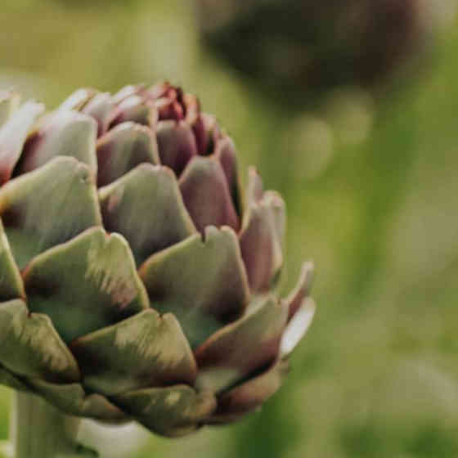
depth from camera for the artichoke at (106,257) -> Roughly 50.7 centimetres
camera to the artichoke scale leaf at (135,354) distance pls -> Roughly 51.0 centimetres
